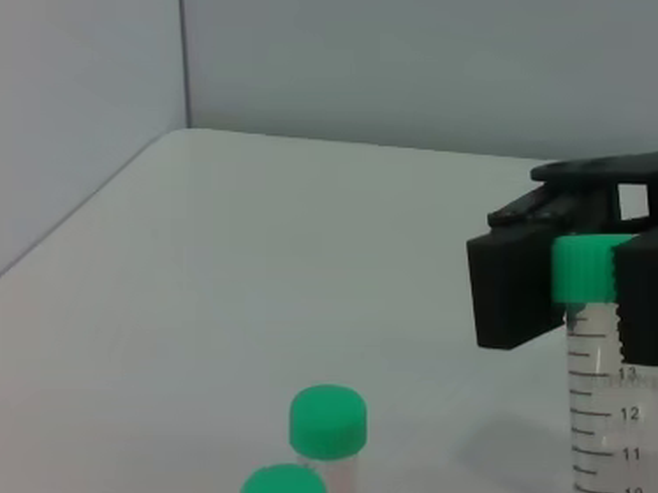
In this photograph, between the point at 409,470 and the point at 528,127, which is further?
the point at 528,127

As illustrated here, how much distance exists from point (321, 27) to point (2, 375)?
13.18 inches

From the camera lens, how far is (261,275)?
579 millimetres

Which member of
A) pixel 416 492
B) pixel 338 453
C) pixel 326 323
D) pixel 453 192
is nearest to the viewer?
pixel 338 453

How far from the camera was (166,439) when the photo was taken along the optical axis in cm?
45.1

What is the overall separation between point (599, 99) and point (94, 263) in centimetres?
34.1

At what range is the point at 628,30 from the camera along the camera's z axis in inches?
26.46

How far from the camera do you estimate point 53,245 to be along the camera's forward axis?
596mm

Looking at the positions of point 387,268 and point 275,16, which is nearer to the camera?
point 387,268

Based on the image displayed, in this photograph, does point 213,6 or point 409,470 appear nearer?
point 409,470

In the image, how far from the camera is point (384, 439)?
45.5cm

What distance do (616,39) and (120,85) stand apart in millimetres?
313

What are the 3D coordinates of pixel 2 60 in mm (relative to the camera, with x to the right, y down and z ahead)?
(-159, -91, 531)

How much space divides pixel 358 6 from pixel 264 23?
0.07 meters

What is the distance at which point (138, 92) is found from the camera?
0.69 metres

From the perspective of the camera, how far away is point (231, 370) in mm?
498

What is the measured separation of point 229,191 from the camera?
2.208 feet

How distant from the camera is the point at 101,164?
657mm

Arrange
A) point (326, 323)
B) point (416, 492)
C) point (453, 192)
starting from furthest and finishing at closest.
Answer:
1. point (453, 192)
2. point (326, 323)
3. point (416, 492)

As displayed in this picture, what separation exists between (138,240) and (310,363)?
15.6 centimetres

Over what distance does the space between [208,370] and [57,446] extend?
8.0 centimetres

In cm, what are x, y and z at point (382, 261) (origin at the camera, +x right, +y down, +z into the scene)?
(3.0, 0.8, 59.6)

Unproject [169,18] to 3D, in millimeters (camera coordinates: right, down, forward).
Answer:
(-106, -153, 720)
